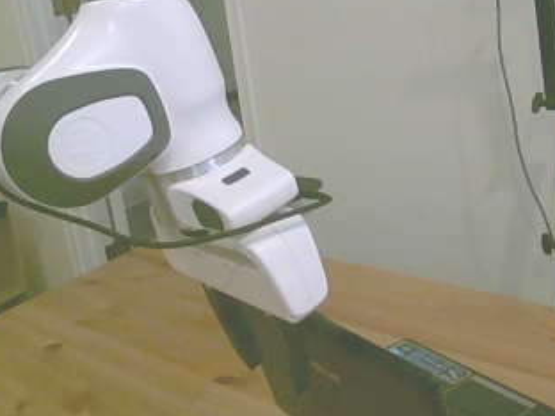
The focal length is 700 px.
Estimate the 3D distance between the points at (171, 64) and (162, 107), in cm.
3.3
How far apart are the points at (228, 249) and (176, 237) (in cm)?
9.0
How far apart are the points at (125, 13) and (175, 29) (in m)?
0.035
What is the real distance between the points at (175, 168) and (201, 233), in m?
0.062
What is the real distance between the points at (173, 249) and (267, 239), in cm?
16.8
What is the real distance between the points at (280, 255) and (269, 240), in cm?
1.3
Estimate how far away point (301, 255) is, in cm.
49.9
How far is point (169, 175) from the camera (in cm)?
51.3
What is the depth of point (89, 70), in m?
0.460
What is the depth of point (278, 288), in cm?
49.2
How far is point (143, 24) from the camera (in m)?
0.480
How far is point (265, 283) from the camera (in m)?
0.511
